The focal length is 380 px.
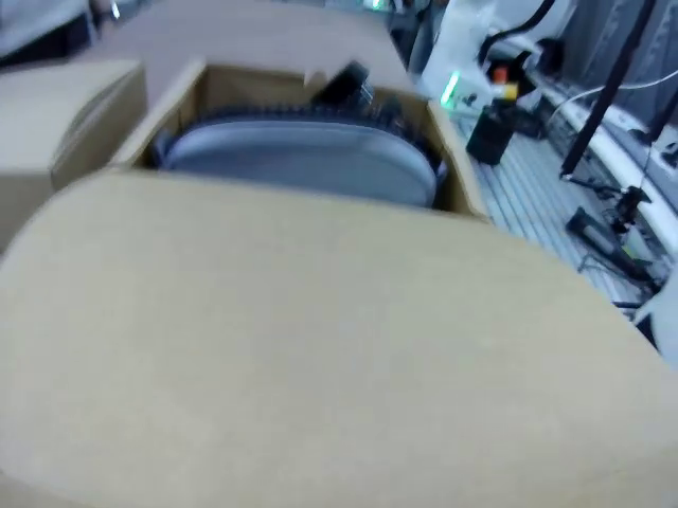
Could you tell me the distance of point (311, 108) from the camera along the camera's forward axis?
0.860 ft

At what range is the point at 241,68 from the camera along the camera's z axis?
326mm

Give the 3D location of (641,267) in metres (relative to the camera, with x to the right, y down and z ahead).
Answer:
(0.587, 0.015, 0.582)

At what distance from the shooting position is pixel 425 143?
285mm

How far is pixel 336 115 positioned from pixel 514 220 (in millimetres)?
491

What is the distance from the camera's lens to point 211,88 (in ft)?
1.106

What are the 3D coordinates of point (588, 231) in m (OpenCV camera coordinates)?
(0.476, -0.054, 0.625)

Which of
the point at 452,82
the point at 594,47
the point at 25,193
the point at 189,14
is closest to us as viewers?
the point at 25,193

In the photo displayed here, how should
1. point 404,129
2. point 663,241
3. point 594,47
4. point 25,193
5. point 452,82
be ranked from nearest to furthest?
point 25,193 < point 404,129 < point 663,241 < point 452,82 < point 594,47

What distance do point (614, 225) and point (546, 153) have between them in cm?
28.1

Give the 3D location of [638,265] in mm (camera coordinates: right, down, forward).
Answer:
(579, 11, 584)

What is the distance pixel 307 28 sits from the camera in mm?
712

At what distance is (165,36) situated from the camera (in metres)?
0.580

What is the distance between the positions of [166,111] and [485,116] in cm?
65.2

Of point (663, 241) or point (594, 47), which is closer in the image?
point (663, 241)

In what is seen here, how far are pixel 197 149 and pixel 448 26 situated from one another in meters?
0.766

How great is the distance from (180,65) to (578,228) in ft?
2.458

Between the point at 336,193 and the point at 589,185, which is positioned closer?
the point at 336,193

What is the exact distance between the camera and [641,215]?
60.4 centimetres

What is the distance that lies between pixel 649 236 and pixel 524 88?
64.3cm

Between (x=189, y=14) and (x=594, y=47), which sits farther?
(x=594, y=47)

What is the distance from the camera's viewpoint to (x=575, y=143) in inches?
21.17

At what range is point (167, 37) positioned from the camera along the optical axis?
1.886 feet
